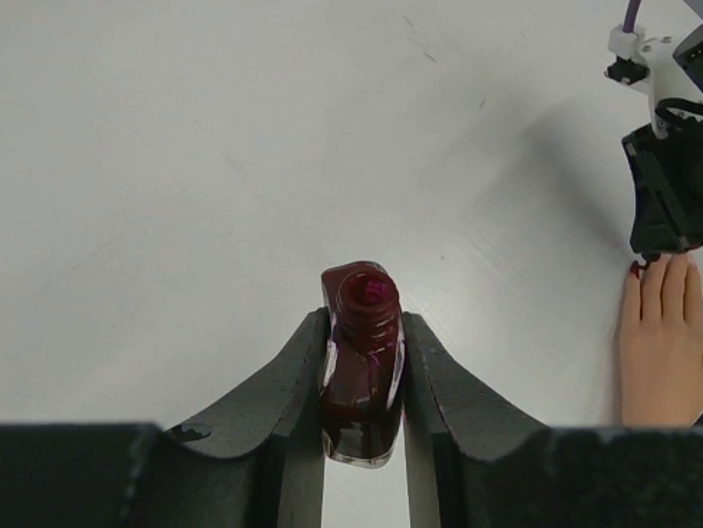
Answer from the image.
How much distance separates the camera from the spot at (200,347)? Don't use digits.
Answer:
Forty-five centimetres.
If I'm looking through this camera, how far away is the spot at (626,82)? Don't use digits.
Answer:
Forty centimetres.
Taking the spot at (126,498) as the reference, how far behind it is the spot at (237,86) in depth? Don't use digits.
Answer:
Forty-seven centimetres.
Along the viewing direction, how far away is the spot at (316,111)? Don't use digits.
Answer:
Fifty-one centimetres.
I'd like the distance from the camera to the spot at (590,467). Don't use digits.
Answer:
Three centimetres.
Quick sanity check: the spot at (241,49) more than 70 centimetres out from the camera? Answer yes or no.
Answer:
No.
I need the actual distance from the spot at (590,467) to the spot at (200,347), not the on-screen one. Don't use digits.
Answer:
Forty-four centimetres.
